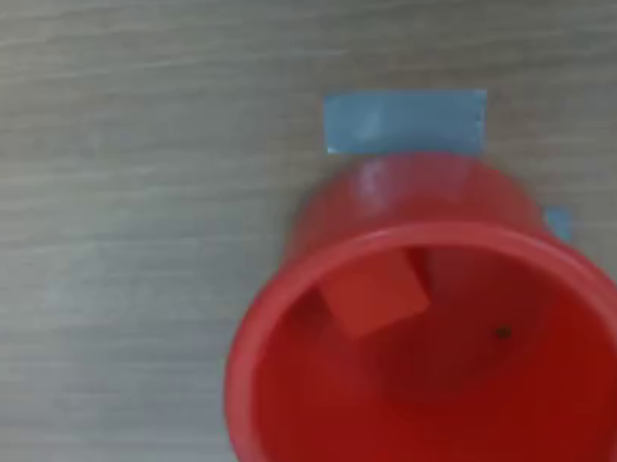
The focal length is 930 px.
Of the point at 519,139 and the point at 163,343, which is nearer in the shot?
the point at 519,139

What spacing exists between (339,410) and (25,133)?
12.1 cm

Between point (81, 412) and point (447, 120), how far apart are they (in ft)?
0.499

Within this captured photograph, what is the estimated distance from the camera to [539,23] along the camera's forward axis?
249mm

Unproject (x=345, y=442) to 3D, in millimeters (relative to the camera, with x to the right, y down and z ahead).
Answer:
(10, 59, 261)

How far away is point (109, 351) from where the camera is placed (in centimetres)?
29.7

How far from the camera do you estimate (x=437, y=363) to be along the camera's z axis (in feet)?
0.935

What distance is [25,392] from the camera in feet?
1.000

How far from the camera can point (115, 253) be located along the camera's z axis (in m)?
0.282

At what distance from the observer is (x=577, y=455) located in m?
0.233

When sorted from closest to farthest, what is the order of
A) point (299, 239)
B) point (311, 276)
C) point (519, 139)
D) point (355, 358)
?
point (311, 276) < point (299, 239) < point (519, 139) < point (355, 358)

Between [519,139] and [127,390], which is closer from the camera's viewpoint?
[519,139]

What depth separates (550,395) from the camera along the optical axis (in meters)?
0.258

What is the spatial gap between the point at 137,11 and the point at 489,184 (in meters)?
0.105

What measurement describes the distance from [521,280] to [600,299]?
0.251 ft

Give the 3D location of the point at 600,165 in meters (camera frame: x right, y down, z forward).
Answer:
(0.081, -0.018, 0.264)

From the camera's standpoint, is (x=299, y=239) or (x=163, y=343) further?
(x=163, y=343)

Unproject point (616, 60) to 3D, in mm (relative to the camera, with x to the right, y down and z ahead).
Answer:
(81, -45, 252)

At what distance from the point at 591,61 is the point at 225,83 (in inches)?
3.85

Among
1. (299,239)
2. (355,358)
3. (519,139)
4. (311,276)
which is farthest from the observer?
(355,358)

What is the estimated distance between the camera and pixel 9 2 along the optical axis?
0.253 m

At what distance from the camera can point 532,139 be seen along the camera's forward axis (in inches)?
10.32

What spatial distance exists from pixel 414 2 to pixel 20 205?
129 mm
